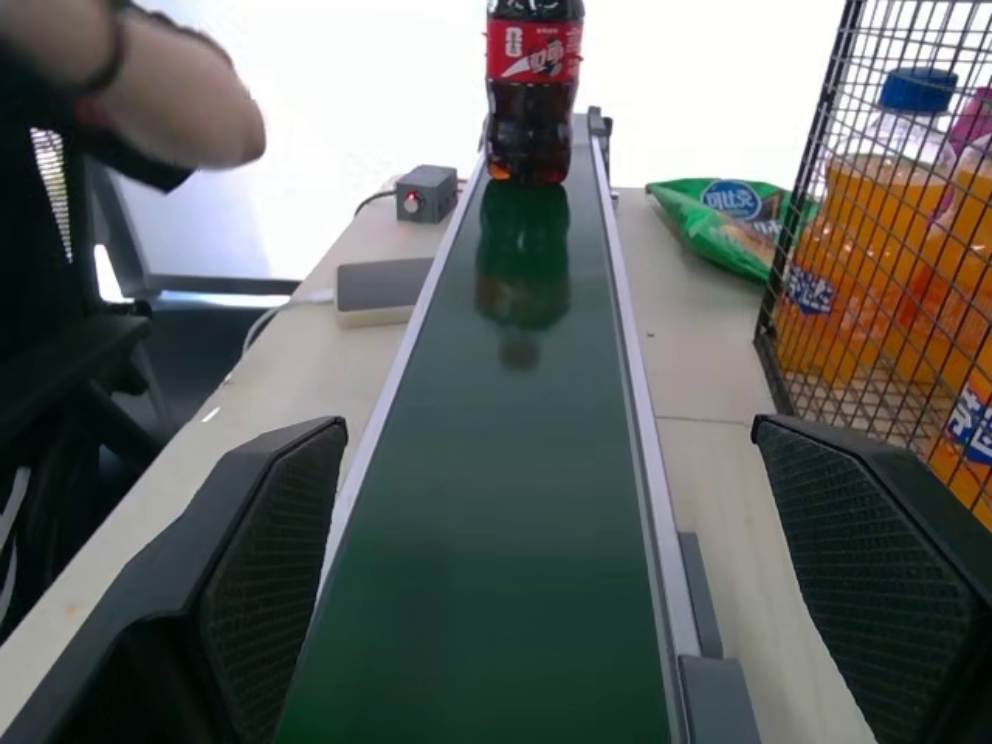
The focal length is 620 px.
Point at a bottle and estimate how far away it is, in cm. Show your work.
Position in the image: (532, 84)
Edge pixels: (489, 93), (575, 93)
Size in pixels = 575 − 489 = 86 px
Actual size ≈ 5.5 cm
Distance = focal length × actual size ÷ size in pixels = 620 × 5.5 ÷ 86 = 39.7 cm
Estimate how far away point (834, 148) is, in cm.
30.3
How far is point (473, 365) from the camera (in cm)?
23.5
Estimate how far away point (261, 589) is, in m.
0.068
